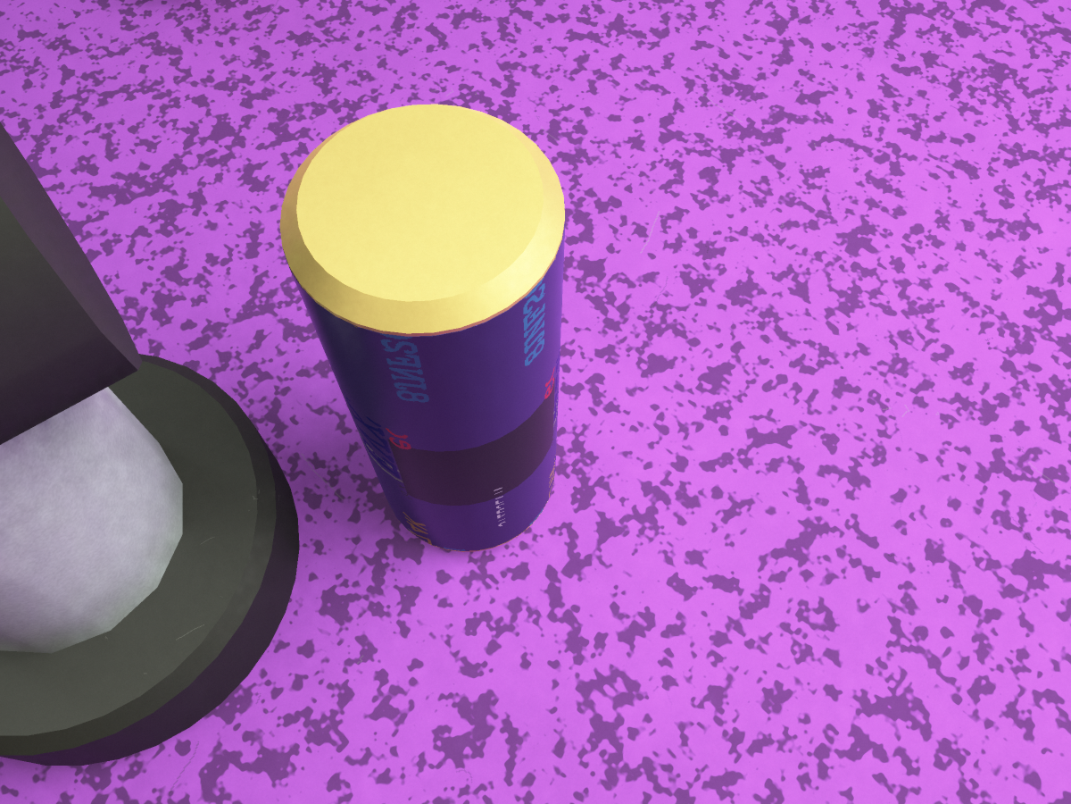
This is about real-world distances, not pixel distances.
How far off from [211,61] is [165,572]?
0.223 metres

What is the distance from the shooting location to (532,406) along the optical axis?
0.678ft

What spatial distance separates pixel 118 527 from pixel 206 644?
0.131 ft

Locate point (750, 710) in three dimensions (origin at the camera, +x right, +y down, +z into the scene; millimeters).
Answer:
(60, 86, 256)

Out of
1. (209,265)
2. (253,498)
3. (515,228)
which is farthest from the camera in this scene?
(209,265)

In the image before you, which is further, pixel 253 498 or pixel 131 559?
pixel 253 498

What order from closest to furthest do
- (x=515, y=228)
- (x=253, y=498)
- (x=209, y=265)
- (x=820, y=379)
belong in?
(x=515, y=228)
(x=253, y=498)
(x=820, y=379)
(x=209, y=265)

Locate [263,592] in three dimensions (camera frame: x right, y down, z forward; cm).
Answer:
(-7.2, 5.1, 24.5)

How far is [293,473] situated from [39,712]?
0.095 meters

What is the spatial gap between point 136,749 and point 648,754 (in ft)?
0.449

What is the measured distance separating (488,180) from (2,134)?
92mm

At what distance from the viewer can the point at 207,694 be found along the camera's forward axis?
243 millimetres

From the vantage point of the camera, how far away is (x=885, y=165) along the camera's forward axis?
1.123 feet

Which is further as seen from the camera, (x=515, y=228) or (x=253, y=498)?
(x=253, y=498)

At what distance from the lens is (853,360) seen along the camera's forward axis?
30.6 cm

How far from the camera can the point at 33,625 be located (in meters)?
0.212

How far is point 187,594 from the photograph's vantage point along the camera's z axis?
236 millimetres

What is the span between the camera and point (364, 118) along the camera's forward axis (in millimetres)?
177

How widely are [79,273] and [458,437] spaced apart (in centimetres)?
8.0

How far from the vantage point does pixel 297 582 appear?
273 millimetres

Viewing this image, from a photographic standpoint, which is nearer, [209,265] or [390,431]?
[390,431]

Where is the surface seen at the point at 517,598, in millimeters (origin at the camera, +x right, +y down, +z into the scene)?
(-5, 58, 271)

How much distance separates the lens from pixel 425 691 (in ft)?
0.850
